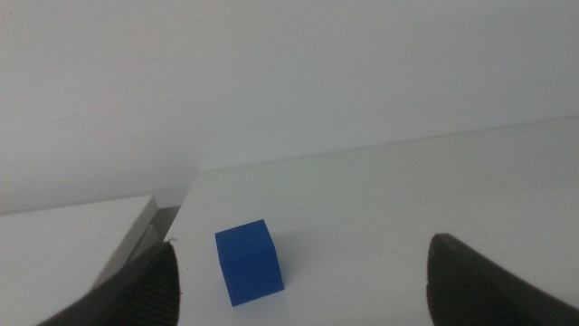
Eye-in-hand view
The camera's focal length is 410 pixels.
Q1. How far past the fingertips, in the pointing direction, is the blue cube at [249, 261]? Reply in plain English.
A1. The blue cube at [249, 261]: 202 mm.

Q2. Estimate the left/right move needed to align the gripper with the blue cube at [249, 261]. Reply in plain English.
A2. Close to 40 mm left.

